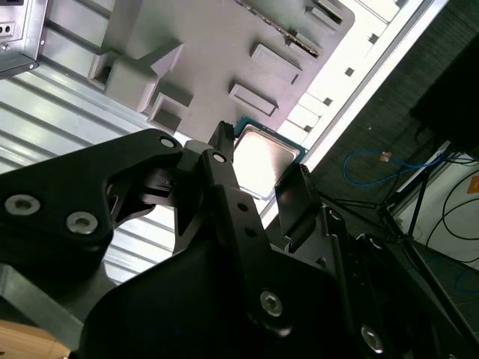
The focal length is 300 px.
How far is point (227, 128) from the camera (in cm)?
14.2
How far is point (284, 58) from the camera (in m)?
0.32
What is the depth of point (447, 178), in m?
1.22
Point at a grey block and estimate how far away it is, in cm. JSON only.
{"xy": [263, 56], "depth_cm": 31.0}
